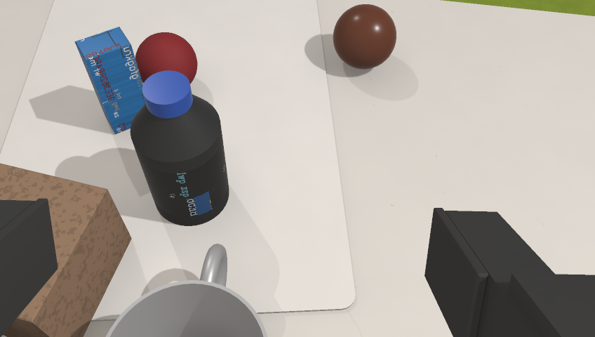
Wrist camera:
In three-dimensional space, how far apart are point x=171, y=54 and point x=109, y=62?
approximately 64 millimetres

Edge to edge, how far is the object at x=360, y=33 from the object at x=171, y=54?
approximately 136 millimetres

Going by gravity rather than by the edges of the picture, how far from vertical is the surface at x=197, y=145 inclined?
approximately 36°

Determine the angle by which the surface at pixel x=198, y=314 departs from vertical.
approximately 6°

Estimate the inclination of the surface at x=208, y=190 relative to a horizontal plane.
approximately 90°

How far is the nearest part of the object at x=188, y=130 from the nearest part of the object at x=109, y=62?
approximately 61 millimetres

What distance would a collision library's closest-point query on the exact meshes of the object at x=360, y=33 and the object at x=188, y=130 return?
approximately 169 millimetres

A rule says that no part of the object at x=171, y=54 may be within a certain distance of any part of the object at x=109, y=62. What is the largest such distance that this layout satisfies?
approximately 6 millimetres

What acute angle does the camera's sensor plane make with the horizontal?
approximately 35°

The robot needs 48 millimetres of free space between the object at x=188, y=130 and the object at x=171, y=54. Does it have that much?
yes

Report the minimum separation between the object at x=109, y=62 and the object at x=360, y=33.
approximately 189 millimetres

